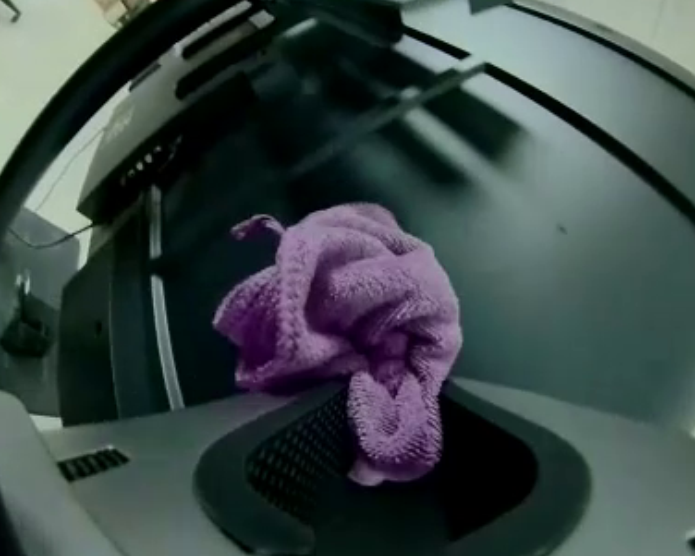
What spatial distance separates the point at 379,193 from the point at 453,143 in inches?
2.42

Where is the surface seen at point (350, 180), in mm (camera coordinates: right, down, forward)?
(1, -65, 179)

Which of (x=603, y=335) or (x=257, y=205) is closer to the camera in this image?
(x=603, y=335)

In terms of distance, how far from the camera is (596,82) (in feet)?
0.44

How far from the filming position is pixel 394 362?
0.10m

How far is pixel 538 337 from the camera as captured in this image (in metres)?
0.11

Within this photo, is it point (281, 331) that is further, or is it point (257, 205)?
point (257, 205)

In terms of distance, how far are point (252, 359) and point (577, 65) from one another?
317mm

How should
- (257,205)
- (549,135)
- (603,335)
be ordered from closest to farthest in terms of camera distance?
(603,335) < (549,135) < (257,205)

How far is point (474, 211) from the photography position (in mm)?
140

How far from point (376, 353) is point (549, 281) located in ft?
0.30

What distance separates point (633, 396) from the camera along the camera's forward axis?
0.08m

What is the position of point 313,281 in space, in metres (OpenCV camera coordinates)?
(-0.013, 0.001, 0.105)

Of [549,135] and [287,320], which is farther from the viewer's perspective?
[549,135]

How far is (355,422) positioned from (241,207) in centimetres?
17.2

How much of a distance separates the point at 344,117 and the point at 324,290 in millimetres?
171

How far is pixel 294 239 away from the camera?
4.14 inches

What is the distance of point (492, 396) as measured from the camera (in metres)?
0.09

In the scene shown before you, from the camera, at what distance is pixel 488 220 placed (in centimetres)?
13.5

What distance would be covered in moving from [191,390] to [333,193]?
15.7 cm

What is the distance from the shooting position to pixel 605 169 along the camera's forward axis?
11.6 centimetres

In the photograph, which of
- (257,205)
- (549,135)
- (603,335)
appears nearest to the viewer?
(603,335)

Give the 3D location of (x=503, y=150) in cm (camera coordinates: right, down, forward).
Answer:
(9.7, -8.0, 14.6)
